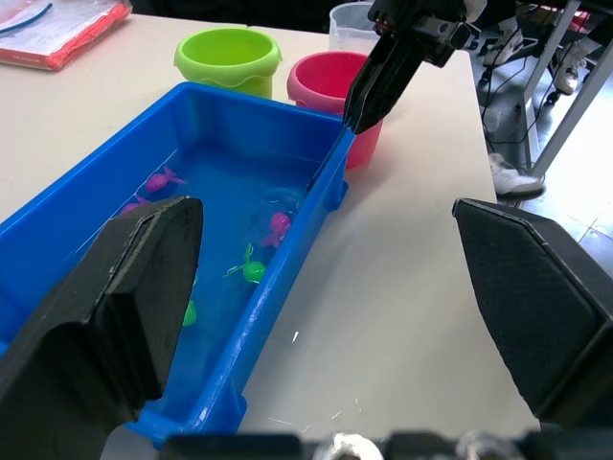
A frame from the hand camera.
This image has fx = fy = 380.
Pixel (404,196) is how far from the camera, in inches? Tell me briefly.
It's 15.8 in away.

Pixel (567,364) is how far from the camera, in inches? Tell me briefly.
It's 2.4 in away.

Pixel (436,181) is how far from the camera, in inches? Tell me briefly.
It's 16.5 in away.

Pixel (85,19) is how far from the camera, in inches? Tell me briefly.
It's 26.4 in away.

Pixel (370,393) is how far from the camera, in inches? Tell me briefly.
It's 10.2 in away.

Pixel (116,245) is how far from the camera, in inches? Tell me briefly.
It's 2.6 in away.

What's the depth of pixel (375,172) in this frame, in inches? Tell me briefly.
16.7 in, roughly.

